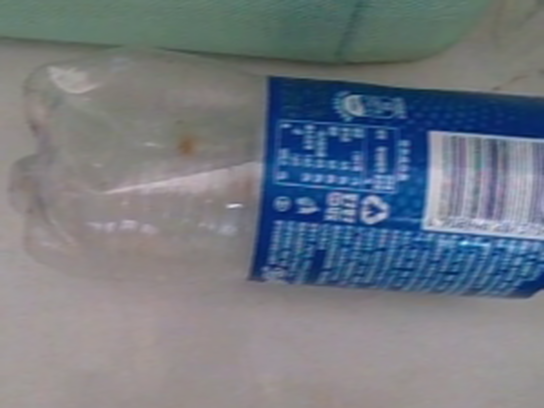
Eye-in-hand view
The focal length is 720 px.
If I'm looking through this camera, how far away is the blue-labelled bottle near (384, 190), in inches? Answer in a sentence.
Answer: I'd estimate 7.0 inches.
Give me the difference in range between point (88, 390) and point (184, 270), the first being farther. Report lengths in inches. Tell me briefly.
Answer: Looks like 1.2 inches.
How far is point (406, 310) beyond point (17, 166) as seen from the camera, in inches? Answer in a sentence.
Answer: Depth difference is 2.3 inches.
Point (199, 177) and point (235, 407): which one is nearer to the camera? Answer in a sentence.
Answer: Point (199, 177) is closer.
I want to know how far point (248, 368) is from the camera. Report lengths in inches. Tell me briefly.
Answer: About 8.9 inches from the camera.
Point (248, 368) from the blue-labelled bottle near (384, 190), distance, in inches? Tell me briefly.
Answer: Looks like 3.2 inches.
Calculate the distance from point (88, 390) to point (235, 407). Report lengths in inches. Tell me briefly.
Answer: Around 1.9 inches, point to point.
